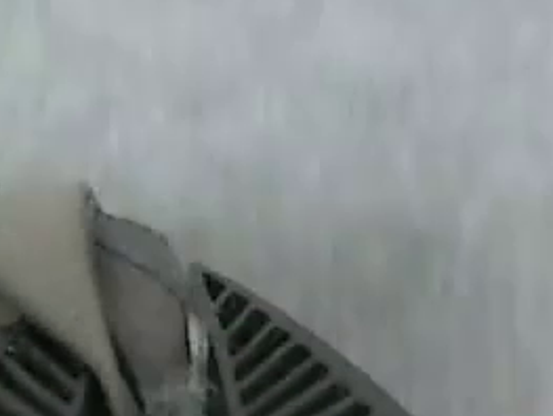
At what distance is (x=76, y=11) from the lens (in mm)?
348

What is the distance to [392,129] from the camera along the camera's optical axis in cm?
34.0

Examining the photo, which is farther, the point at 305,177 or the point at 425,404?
the point at 305,177

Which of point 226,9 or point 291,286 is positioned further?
point 226,9

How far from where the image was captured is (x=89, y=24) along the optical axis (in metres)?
0.34

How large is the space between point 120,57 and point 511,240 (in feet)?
0.50

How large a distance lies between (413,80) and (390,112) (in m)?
0.02

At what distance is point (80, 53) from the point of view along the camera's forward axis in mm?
338

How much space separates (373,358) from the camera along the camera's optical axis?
0.971ft

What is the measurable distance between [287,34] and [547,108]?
0.10 metres

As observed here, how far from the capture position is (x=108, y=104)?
1.080 feet

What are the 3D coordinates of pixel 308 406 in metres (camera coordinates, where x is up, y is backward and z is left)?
(-0.021, -0.105, -0.003)

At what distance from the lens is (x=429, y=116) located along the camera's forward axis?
345mm

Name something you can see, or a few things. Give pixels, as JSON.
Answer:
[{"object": "olive shirt", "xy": [41, 257]}]

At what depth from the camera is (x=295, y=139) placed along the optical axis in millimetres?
332

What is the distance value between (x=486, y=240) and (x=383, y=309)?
46 millimetres

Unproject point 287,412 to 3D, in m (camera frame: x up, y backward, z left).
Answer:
(-0.022, -0.103, -0.001)
